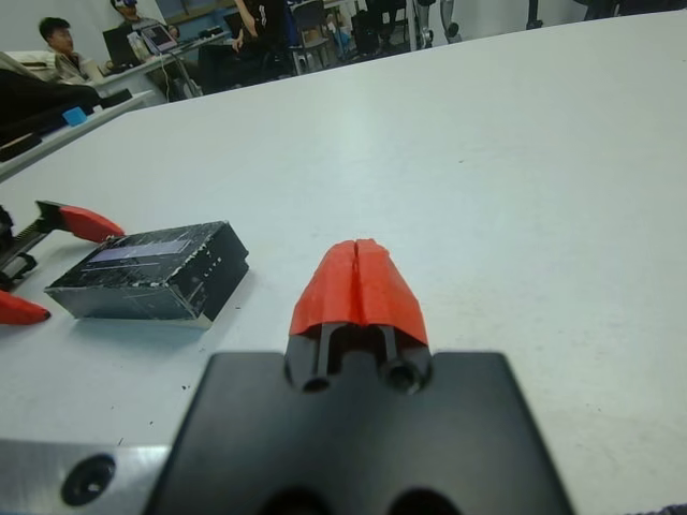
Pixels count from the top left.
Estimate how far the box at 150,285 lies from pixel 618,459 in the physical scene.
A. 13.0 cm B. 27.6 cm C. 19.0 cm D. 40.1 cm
C
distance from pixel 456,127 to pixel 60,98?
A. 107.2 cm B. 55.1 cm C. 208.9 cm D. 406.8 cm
A
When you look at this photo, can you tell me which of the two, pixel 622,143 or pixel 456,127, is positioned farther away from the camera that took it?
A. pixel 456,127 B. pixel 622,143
A
